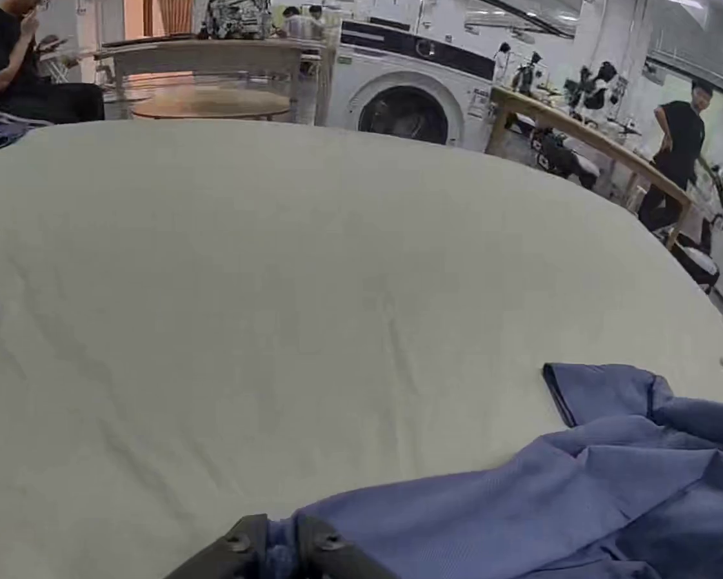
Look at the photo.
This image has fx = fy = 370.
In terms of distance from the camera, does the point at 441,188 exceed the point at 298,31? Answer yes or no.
No.
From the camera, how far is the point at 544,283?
44.7 centimetres.
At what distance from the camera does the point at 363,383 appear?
25.4 centimetres.
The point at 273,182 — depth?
48.3 centimetres.
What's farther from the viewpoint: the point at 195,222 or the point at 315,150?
The point at 315,150.
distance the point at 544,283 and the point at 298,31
128.1 centimetres.
